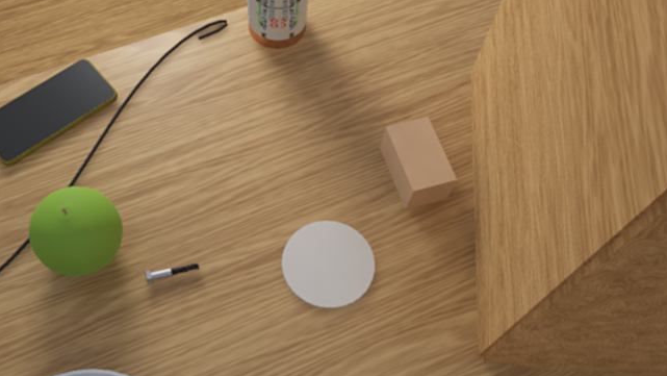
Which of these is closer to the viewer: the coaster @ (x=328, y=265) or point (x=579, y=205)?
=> Looks like point (x=579, y=205).
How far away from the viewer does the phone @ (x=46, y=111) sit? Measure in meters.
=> That's 0.712 m.
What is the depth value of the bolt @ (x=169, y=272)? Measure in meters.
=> About 0.639 m.
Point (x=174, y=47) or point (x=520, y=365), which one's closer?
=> It's point (x=520, y=365).
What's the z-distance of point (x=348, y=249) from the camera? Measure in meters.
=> It's roughly 0.674 m from the lens.
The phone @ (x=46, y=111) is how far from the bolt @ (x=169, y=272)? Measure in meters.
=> It comes to 0.233 m.
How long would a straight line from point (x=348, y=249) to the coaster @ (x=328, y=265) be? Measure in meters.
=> I'd say 0.026 m.
